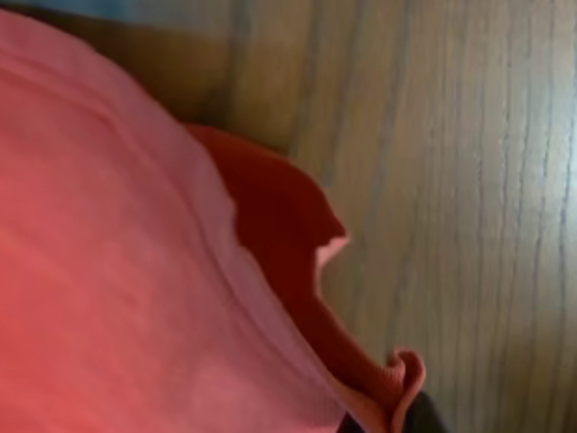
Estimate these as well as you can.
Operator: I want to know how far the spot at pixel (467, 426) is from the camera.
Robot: 0.236 metres.
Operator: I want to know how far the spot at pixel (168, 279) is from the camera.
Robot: 0.202 metres.
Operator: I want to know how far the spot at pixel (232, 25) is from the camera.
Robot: 0.194 metres.
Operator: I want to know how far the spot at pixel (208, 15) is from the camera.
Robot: 0.194 metres.
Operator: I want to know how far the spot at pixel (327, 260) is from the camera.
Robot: 0.219 metres.
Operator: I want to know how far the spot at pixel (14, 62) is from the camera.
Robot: 0.196 metres.
